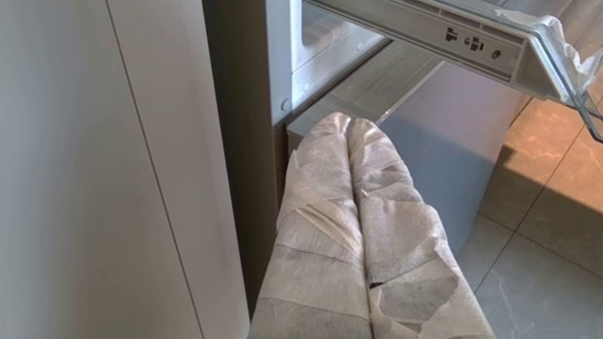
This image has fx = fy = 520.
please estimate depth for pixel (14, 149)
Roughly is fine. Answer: 27 cm
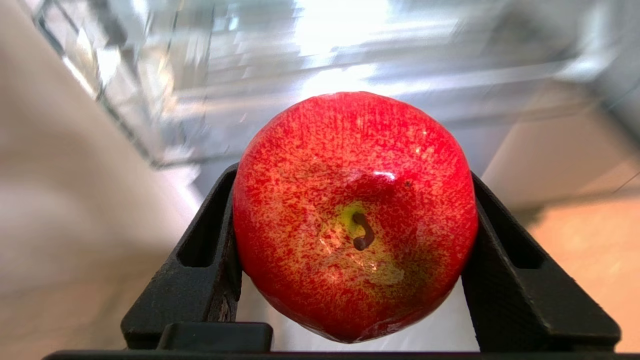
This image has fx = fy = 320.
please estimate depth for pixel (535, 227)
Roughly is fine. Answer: 112 cm
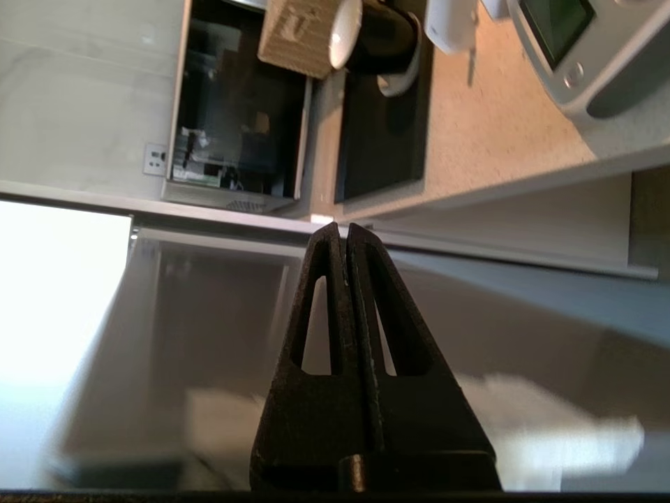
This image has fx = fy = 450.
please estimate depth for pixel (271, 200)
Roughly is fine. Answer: 107 cm
